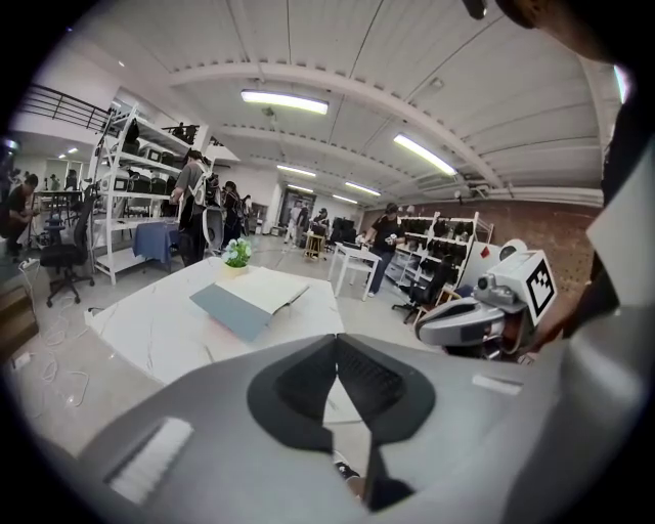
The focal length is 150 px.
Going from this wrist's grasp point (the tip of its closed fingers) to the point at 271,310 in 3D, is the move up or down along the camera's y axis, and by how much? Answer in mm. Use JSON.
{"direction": "down", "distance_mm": 64}

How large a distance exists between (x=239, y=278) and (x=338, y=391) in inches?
16.27

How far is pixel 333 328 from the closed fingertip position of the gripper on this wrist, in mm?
407

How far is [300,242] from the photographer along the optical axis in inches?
200.68

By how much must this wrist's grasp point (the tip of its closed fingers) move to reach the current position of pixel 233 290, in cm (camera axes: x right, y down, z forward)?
(-26.7, 2.6, 26.1)

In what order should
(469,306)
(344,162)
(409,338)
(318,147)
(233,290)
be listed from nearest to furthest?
(469,306) → (233,290) → (409,338) → (318,147) → (344,162)

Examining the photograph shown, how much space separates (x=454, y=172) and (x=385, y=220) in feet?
4.847

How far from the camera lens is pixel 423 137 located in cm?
186.1

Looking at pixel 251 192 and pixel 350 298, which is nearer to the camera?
pixel 350 298

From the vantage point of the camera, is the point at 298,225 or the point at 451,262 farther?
the point at 298,225

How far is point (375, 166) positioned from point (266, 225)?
3910 mm

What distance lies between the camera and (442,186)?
275.6 centimetres

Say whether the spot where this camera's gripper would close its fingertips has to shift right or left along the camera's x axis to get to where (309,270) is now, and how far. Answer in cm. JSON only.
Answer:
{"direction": "left", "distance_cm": 46.7}

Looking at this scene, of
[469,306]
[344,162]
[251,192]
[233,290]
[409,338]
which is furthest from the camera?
[251,192]

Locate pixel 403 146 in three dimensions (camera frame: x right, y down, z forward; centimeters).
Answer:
(137.7, -214.6, 235.6)

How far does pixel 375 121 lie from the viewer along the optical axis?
1904mm

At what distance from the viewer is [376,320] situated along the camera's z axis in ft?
6.577

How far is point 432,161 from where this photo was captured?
74.93 inches

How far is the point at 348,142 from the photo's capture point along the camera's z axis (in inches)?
110.90

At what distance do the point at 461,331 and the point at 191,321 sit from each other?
0.550 meters

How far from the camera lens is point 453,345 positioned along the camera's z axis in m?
0.136

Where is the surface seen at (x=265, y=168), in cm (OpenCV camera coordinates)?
(-224.8, -320.3, 465.2)

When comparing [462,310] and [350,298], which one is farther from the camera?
[350,298]

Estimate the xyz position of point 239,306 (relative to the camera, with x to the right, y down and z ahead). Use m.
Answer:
(-0.213, 0.109, 0.326)

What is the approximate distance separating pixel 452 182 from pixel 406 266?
2.133 metres

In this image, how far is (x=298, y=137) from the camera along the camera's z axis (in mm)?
2909

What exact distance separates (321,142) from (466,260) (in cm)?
380.8
